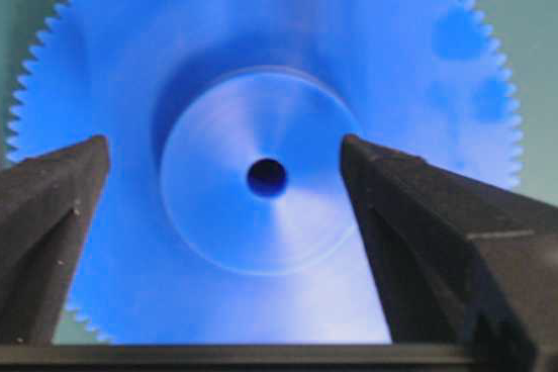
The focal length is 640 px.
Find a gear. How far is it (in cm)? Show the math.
Pixel: (250, 35)
Edges: (12, 121), (519, 121)
Apparent size = 519 − 12 = 507 px
Actual size ≈ 16.3 cm
Distance from the camera = focal length × actual size ÷ apparent size = 640 × 16.3 ÷ 507 = 20.6 cm
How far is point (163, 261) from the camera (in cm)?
21.8
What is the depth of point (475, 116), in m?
0.209
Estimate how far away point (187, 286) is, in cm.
22.1
